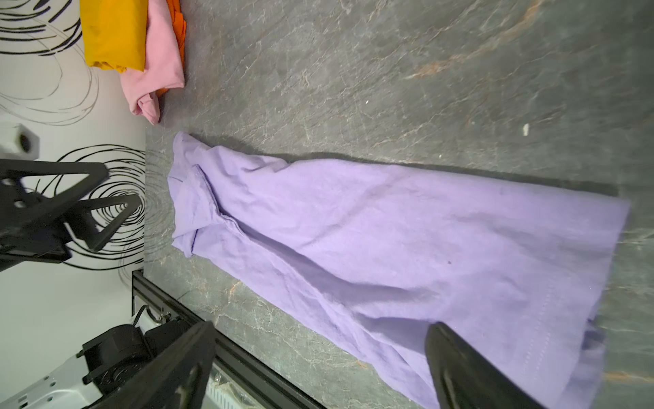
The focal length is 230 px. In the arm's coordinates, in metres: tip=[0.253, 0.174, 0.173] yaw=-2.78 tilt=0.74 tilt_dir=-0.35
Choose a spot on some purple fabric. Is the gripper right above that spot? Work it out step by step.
Purple fabric: at (380, 250)
Going straight down, the gripper lands at: (411, 260)
Offset right in the image ≈ -0.032 m
Offset up in the image ≈ 0.006 m
Image right, in the arm's axes = (cos(yaw), sin(yaw)) = (cos(-2.78), sin(-2.78)) = (-0.935, -0.354)
Image up, in the arm's axes = (-sin(yaw), cos(yaw)) = (0.354, -0.935)
Move = offset right × image right + offset up × image up = -0.032 × (-0.935, -0.354) + 0.006 × (0.354, -0.935) = (0.032, 0.006) m
Goal = tip + move = (0.253, 0.174) + (0.032, 0.006) = (0.285, 0.180) m
Distance to move = √(0.032² + 0.006²) = 0.033 m
Lined up (within 0.02 m)? 0.033 ≥ 0.02, so no
